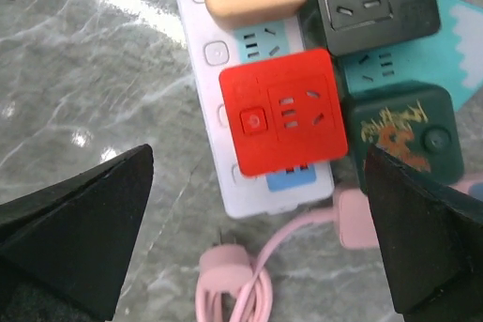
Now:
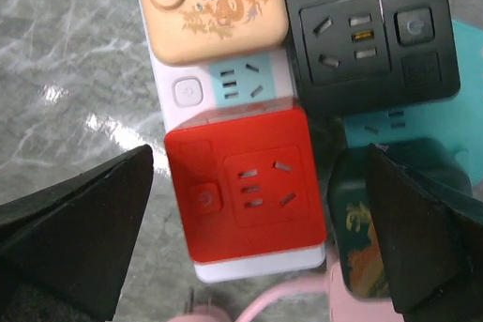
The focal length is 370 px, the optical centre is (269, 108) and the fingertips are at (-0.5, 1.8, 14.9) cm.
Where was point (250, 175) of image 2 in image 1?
[288, 102]
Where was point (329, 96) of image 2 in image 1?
[346, 37]
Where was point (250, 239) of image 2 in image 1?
[289, 153]
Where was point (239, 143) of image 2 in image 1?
[279, 76]
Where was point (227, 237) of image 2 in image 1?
[271, 152]
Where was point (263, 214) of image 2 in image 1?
[298, 131]
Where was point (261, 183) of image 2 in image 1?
[296, 108]
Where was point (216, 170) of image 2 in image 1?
[261, 99]
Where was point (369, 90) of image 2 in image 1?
[376, 31]
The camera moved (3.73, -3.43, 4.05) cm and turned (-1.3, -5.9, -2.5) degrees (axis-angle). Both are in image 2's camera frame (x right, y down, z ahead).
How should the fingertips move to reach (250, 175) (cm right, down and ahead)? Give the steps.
In image 1: (288, 102)
Lens distortion: small
Without the rotation = (288, 102) rotated by (1.3, 5.9, 2.5) degrees = (327, 95)
Shift in y = 95 − 175 = -80 px
Pixels from centre = 95 − 108 = -13 px
Depth = (focal length × move down − pixels from centre × move ahead) ÷ shift = (370 × (-3.43) − (-13) × 4.05) ÷ (-80) = (-1269.1 − (-52.65)) ÷ (-80) = -1216.45 ÷ (-80) = 15.2 cm
Right of the camera = (x − centre x) × depth ÷ focal length = (250 − 269) × 15.2 ÷ 370 = -0.8 cm
Down from the camera = (y − centre y) × depth ÷ focal length = (175 − 108) × 15.2 ÷ 370 = 2.8 cm
Offset = (right, down, depth) − fingertips = (-0.8, 2.8, 15.2) − (-0.5, 1.8, 14.9) = (-0.3, 1.0, 0.3) cm
Between the fingers? yes
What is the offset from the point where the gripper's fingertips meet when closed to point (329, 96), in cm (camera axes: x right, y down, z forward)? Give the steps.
In image 1: (346, 37)
Lens distortion: small
Without the rotation = (346, 37) rotated by (1.3, 5.9, 2.5) degrees = (391, 31)
Shift in y = 31 − 96 = -65 px
Pixels from centre = 31 − 108 = -77 px
Depth = (focal length × move down − pixels from centre × move ahead) ÷ shift = (370 × (-3.43) − (-77) × 4.05) ÷ (-65) = (-1269.1 − (-311.85)) ÷ (-65) = -957.25 ÷ (-65) = 14.7 cm
Right of the camera = (x − centre x) × depth ÷ focal length = (329 − 269) × 14.7 ÷ 370 = 2.4 cm
Down from the camera = (y − centre y) × depth ÷ focal length = (96 − 108) × 14.7 ÷ 370 = -0.5 cm
Offset = (right, down, depth) − fingertips = (2.4, -0.5, 14.7) − (-0.5, 1.8, 14.9) = (2.9, -2.3, -0.2) cm
Between the fingers? no
